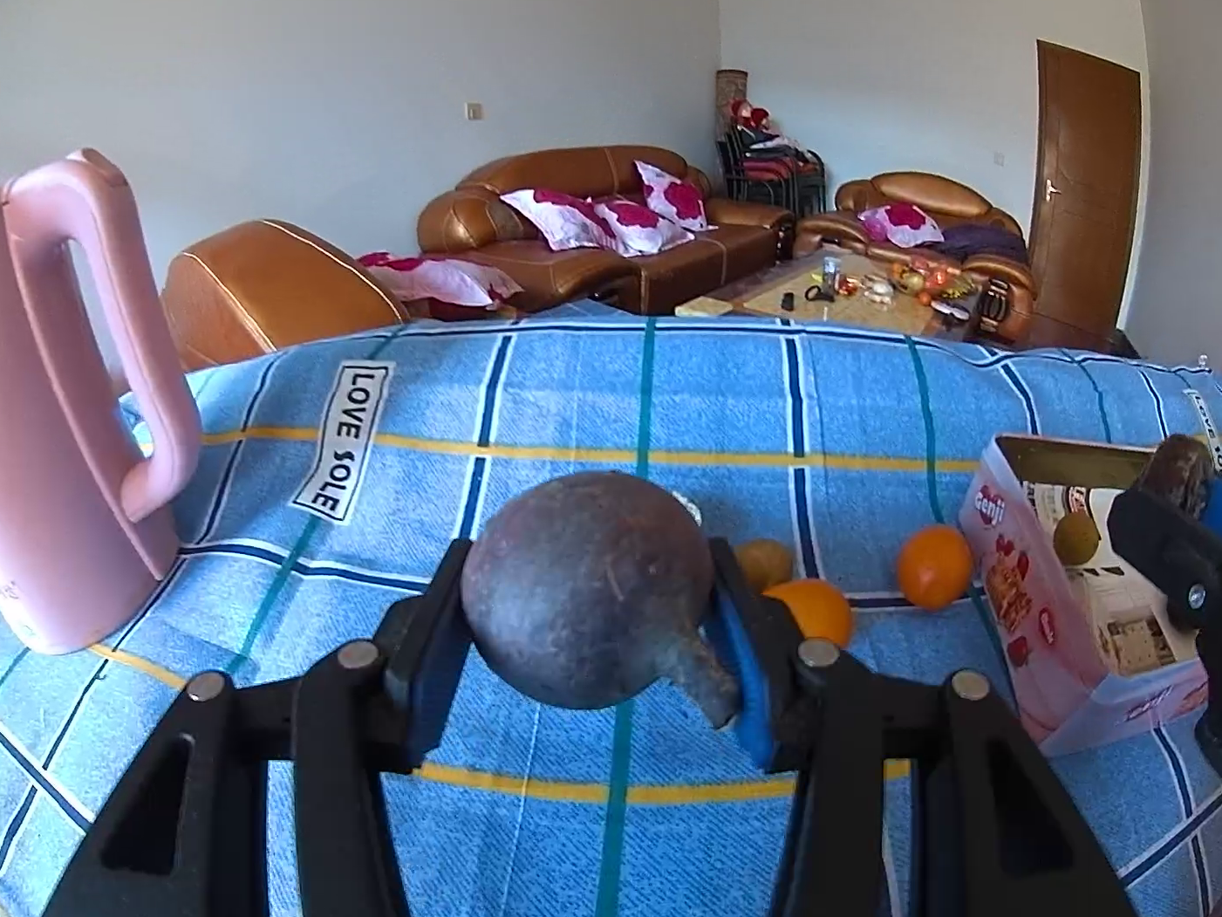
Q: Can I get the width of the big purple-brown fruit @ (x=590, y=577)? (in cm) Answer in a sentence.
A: To fit around the big purple-brown fruit @ (x=590, y=577), the fingers should spread 4.5 cm.
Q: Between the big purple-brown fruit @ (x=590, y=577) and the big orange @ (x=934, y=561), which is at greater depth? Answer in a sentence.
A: In terms of distance to the camera, between the big purple-brown fruit @ (x=590, y=577) and the big orange @ (x=934, y=561) the larger belongs to the big orange.
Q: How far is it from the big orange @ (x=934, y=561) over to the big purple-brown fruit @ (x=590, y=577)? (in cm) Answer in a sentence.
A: The Euclidean distance from the big orange @ (x=934, y=561) to the big purple-brown fruit @ (x=590, y=577) measures 17.0 cm.
